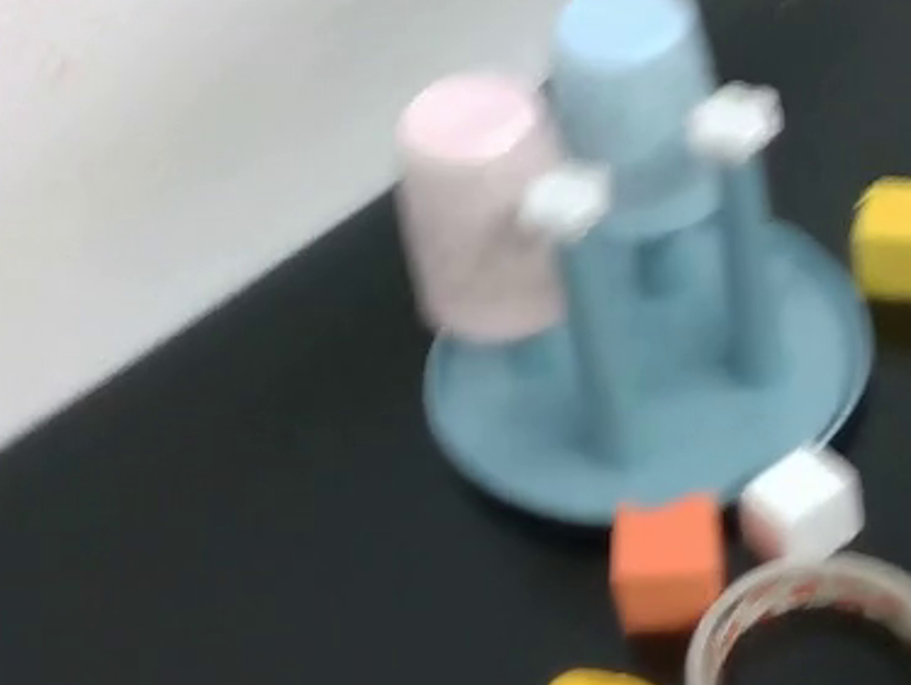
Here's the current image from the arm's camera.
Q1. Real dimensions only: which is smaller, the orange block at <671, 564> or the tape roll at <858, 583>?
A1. orange block

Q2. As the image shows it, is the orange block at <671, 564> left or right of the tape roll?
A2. left

